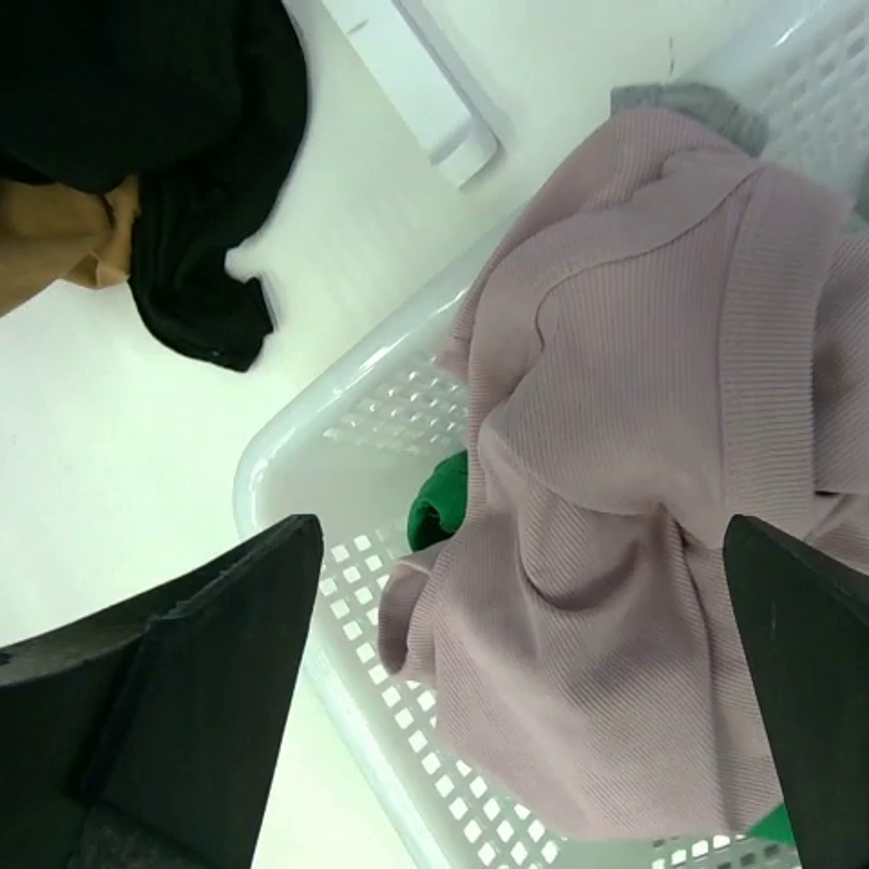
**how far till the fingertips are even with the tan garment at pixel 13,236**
Around 21 cm.

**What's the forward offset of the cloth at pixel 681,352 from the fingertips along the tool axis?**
Around 5 cm.

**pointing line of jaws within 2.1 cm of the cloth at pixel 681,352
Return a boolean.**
False

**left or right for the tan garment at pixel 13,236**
Left.

